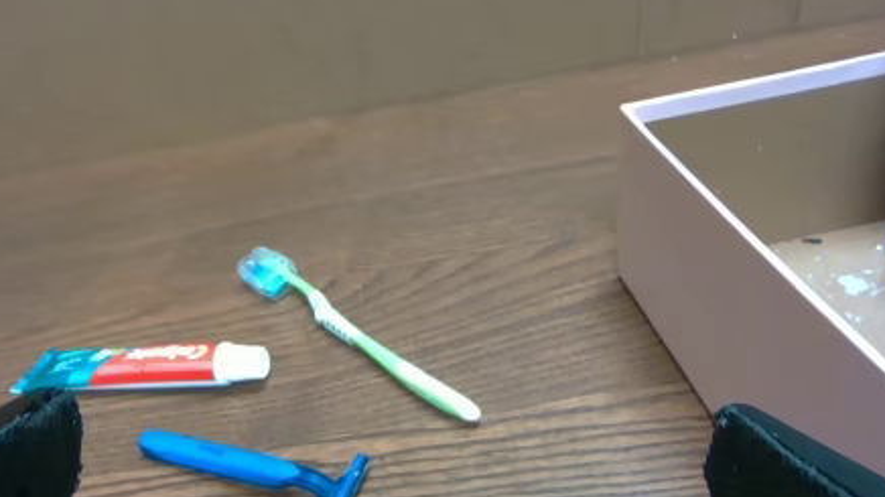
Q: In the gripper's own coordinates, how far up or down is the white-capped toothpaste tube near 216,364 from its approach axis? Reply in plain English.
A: Shift 15.3 centimeters down.
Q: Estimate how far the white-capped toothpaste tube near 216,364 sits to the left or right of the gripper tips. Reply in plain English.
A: That's 8.9 centimeters left.
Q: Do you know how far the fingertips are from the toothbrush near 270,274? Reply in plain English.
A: The gap is 31.7 centimeters.
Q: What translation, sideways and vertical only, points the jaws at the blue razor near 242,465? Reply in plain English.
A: You'd go 6.3 centimeters left and 15.6 centimeters down.
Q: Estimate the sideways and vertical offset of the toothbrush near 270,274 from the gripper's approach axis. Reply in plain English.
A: The gripper should go 7.4 centimeters left and 14.9 centimeters down.
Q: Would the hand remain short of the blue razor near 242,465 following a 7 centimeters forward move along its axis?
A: yes
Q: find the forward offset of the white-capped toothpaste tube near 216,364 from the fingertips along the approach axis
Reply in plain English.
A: The white-capped toothpaste tube near 216,364: 19.2 centimeters.
